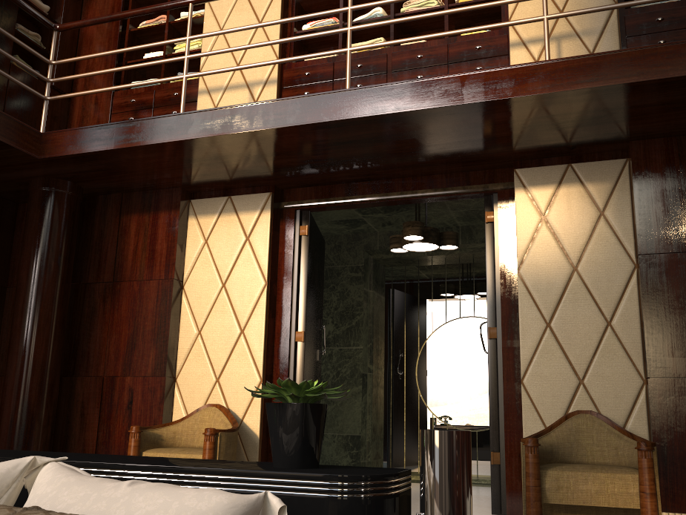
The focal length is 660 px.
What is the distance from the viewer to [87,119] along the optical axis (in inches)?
193

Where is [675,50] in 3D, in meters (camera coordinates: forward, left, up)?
(2.80, -1.42, 0.88)

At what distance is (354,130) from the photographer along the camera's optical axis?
3389 mm

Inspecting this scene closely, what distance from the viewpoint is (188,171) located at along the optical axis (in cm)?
402

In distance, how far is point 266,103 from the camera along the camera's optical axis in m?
3.44

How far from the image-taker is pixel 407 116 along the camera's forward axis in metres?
3.20

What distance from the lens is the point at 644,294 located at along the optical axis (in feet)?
10.5

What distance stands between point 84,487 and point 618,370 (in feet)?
8.96

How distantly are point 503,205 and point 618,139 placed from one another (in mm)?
706

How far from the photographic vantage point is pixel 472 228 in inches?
210

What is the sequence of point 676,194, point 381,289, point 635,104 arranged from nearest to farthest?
point 635,104 → point 676,194 → point 381,289

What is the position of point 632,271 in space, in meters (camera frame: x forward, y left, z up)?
(3.36, -1.49, -0.07)

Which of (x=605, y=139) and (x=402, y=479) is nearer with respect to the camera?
(x=402, y=479)

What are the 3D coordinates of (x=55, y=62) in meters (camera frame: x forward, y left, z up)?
(4.08, 1.76, 1.19)

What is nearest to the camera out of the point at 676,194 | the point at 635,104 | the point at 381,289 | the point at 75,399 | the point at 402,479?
the point at 402,479

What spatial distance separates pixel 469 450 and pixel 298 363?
289 centimetres

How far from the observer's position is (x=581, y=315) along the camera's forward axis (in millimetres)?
3377

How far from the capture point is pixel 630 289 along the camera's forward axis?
3326 mm

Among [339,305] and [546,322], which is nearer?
[546,322]

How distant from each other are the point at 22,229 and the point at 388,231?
279 centimetres

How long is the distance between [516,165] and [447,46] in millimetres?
914

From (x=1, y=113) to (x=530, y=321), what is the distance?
309cm

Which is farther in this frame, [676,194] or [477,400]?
[477,400]
